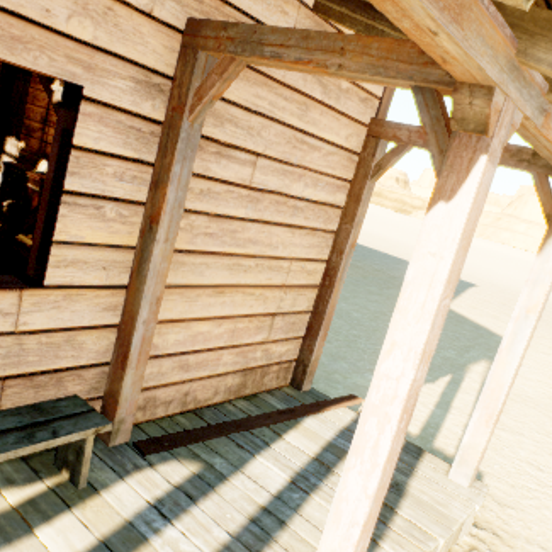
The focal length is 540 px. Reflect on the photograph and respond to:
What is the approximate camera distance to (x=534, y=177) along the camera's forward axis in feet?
14.4

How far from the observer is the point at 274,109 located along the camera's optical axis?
4089 mm

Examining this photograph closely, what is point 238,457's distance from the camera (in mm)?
4031

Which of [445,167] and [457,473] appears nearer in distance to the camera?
[445,167]

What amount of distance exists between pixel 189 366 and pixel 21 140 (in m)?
6.52

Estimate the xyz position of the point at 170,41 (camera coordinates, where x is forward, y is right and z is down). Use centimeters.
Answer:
(319, -62, -138)

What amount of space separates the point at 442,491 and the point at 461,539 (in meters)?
0.57

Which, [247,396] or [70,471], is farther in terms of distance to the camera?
[247,396]

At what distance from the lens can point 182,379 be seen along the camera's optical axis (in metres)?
4.32

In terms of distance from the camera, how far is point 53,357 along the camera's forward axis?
130 inches

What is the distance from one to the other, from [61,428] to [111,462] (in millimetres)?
690

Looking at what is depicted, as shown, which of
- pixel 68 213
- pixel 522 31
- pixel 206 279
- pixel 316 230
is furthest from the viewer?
pixel 316 230

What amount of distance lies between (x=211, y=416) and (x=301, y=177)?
215 cm

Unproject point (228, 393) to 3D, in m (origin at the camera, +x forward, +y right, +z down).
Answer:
(4.88, -0.44, 1.06)

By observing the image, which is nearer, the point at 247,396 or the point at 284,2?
the point at 284,2

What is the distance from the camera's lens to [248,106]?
3870mm

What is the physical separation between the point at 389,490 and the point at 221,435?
1.36 m

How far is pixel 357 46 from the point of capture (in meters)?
2.55

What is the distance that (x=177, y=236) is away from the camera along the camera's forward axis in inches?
148

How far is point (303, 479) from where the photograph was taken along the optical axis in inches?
157

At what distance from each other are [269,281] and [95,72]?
2386 millimetres

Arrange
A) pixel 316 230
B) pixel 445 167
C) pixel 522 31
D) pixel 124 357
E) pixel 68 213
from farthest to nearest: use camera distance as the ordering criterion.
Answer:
1. pixel 316 230
2. pixel 124 357
3. pixel 68 213
4. pixel 445 167
5. pixel 522 31

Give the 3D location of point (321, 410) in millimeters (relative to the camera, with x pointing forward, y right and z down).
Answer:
(5243, 434, 1295)
